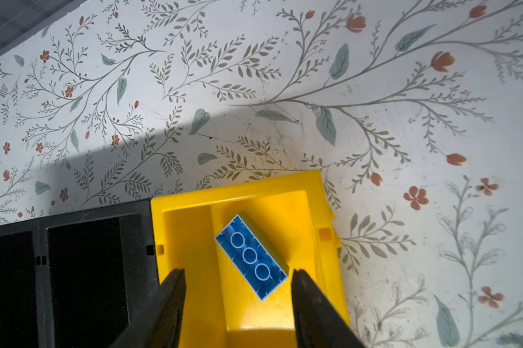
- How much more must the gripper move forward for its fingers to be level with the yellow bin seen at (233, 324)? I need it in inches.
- 2.3 inches.
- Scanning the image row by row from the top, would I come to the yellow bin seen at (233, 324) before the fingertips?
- No.
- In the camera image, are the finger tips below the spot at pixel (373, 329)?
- No.
